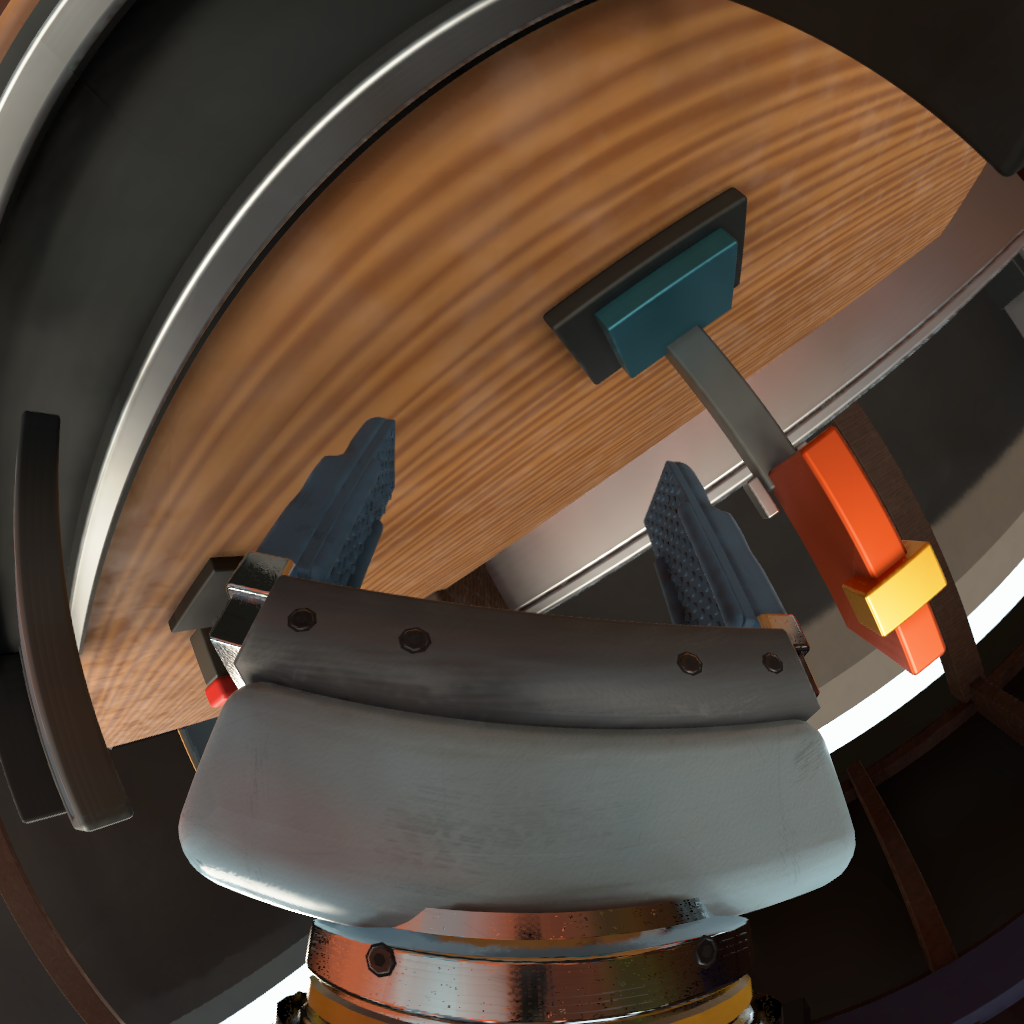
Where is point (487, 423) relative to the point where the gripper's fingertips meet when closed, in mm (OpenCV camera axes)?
(-24, -52, 170)

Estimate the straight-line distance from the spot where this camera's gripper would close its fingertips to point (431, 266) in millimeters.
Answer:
98

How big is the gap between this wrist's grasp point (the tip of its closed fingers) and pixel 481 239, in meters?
0.104

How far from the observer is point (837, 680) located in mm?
3842

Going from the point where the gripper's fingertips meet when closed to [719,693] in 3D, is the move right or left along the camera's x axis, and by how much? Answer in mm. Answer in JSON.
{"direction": "right", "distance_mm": 27}

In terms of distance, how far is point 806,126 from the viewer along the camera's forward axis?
0.478 ft

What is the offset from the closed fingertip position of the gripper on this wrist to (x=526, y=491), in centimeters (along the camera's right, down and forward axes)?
(1.2, -1.1, 38.8)

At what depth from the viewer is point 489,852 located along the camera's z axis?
1.46 inches

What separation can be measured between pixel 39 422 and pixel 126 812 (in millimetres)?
119

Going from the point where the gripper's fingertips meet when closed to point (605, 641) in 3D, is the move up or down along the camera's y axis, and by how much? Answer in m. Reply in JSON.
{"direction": "down", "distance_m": 0.034}

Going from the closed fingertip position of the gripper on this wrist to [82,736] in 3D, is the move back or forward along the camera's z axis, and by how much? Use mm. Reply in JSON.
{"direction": "back", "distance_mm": 96}

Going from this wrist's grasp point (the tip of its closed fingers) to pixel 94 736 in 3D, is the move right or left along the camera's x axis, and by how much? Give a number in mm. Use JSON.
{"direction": "left", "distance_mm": 106}

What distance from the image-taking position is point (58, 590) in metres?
0.069

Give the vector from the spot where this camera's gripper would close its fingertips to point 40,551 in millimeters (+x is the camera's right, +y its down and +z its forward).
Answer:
(-134, 25, -85)

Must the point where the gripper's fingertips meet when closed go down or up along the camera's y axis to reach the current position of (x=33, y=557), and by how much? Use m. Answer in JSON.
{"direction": "down", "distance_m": 0.026}

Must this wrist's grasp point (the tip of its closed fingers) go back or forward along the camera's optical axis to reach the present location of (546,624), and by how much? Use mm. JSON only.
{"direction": "back", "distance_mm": 86}

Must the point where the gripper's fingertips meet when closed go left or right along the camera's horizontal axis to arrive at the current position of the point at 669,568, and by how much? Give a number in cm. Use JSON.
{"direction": "right", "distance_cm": 4.5}

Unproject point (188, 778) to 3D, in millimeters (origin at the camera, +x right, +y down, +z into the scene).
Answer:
(-3715, 3061, 3365)
